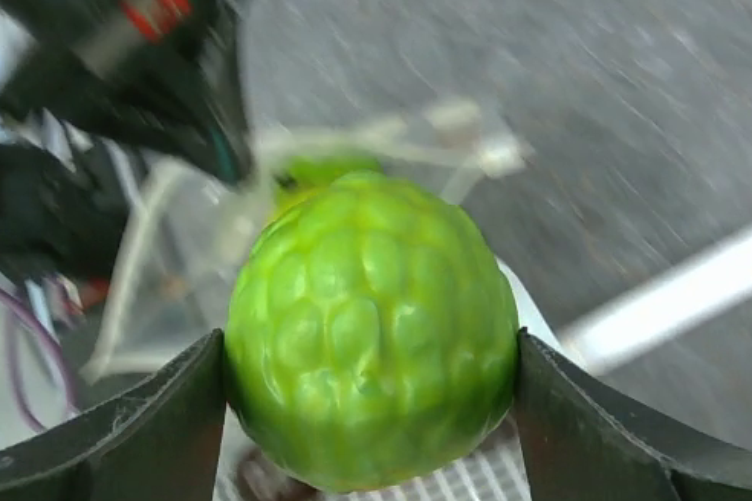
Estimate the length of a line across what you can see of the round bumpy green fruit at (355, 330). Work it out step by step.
Real size ≈ 6.7 cm
Edge pixels: (225, 370), (507, 285)
Size in the image = √((507 - 225)² + (370 - 285)²) = 295 px
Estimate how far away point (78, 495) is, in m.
0.072
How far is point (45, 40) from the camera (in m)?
0.171
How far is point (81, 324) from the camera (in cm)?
51.7
